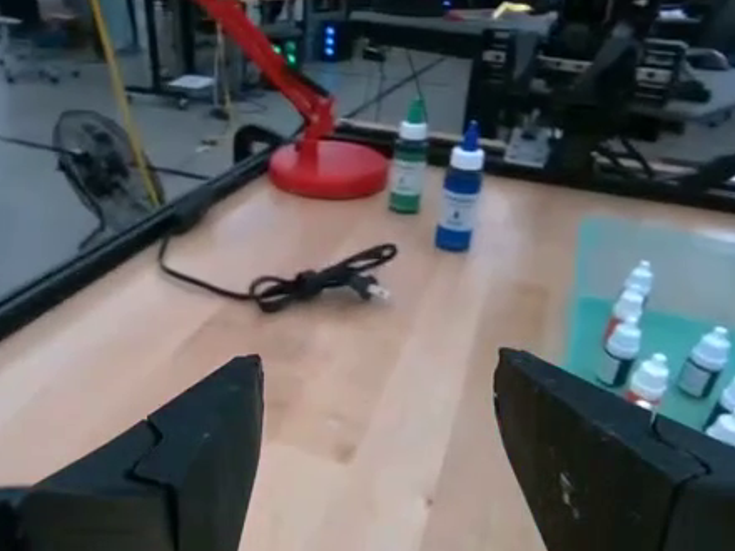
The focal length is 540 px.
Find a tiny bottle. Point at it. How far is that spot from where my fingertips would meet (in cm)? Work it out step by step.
Where the fingertips would meet: pixel (375, 365), depth: about 11.0 cm
Tiny bottle: pixel (705, 364), depth: about 34.4 cm
Forward = object depth - fingertip depth = 34.4 - 11.0 = 23.4 cm
Right of the fingertips: about 23.4 cm
Down from the fingertips: about 4.2 cm
Distance = sqrt(forward^2 + right^2 + down^2) = sqrt(23.4^2 + 23.4^2 + 4.2^2) = 33.4 cm
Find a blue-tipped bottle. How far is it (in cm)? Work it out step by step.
Pixel: (463, 179)
Edge pixels: (451, 251), (473, 121)
Apparent span = sqrt((473 - 451)^2 + (251 - 121)^2) = 132 px
True span: about 12.5 cm
Depth = focal length * true span / apparent span = 540 * 12.5 / 132 = 51.1 cm
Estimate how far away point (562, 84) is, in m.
0.53
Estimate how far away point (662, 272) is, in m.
0.45
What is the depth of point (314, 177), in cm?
64.7
